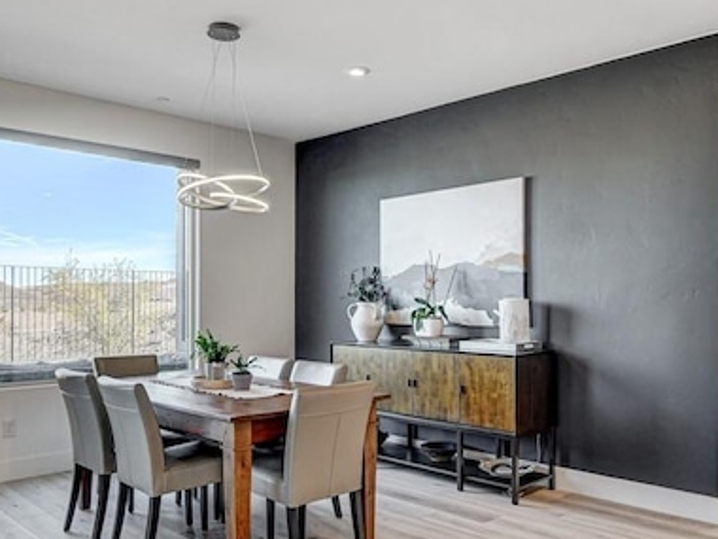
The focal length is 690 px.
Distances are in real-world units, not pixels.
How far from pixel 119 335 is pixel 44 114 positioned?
170 cm

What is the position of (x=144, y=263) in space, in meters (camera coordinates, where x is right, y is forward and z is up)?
(-1.70, 5.56, 0.04)

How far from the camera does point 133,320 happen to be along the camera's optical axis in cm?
547

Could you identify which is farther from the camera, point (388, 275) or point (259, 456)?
point (388, 275)

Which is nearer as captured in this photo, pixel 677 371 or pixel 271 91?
pixel 677 371

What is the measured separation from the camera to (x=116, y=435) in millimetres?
3279

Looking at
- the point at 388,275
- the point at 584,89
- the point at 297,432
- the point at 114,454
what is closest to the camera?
the point at 297,432

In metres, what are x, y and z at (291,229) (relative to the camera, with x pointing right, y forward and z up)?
(-0.63, 6.56, 0.37)

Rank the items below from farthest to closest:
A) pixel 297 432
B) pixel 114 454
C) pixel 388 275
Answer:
pixel 388 275 → pixel 114 454 → pixel 297 432

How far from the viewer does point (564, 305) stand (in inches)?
176

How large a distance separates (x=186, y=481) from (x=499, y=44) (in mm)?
2913

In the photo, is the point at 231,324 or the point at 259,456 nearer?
the point at 259,456

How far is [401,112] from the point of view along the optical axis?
18.2 feet

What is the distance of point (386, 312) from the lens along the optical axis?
18.4 ft

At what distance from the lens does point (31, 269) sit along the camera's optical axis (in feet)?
16.4

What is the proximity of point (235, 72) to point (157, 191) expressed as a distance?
154 centimetres

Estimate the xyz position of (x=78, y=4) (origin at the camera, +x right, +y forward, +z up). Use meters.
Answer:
(-1.40, 3.55, 1.32)

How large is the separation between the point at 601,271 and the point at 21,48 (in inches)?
147

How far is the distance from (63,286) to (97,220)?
0.57m

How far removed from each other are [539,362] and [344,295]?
85.3 inches

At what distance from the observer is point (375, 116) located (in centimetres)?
566

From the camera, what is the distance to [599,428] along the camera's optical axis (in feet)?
13.9

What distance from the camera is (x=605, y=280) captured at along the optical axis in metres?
4.26
